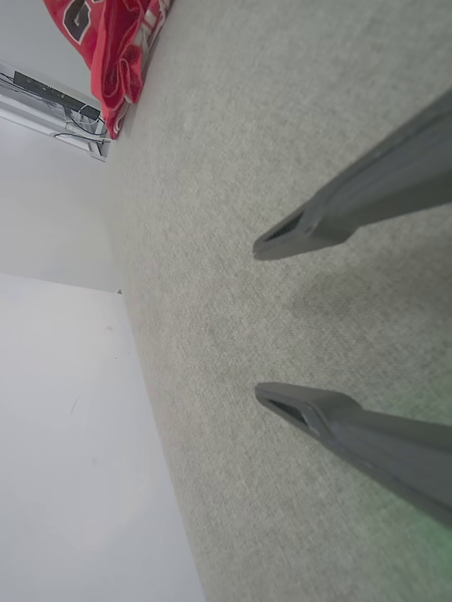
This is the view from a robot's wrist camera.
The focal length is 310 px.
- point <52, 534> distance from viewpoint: 24.8 cm
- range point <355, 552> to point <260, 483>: 4.7 cm
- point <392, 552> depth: 8.8 cm
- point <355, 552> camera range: 9.7 cm
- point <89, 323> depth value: 46.6 cm
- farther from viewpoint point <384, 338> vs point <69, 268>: point <69, 268>
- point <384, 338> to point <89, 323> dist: 45.1 cm
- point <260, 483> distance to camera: 13.4 cm
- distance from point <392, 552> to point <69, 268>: 58.3 cm
